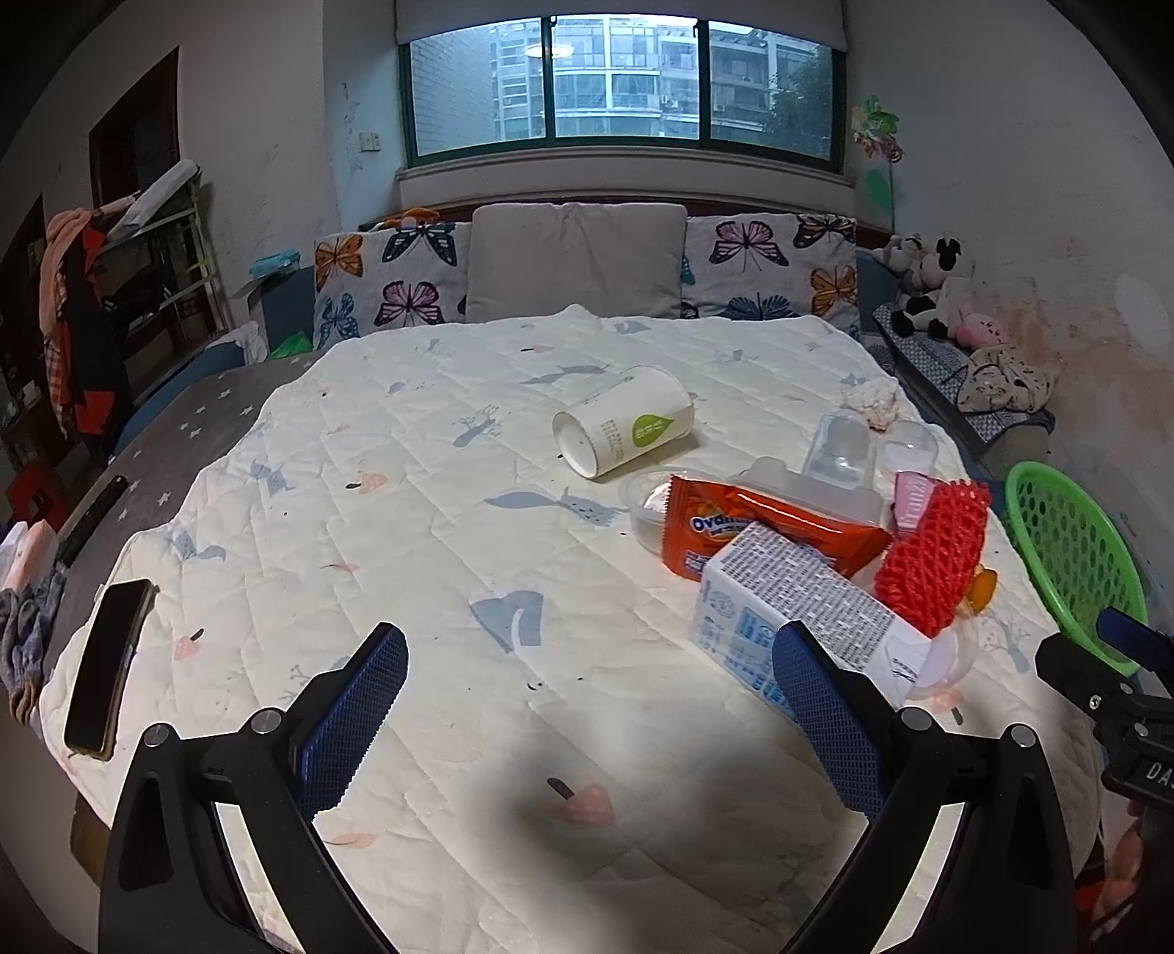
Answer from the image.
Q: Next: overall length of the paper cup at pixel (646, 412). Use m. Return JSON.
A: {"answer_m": 0.105}
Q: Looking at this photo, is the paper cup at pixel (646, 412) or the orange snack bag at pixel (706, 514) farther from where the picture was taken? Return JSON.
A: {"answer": "paper cup"}
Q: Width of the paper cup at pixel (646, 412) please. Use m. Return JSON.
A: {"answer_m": 0.051}
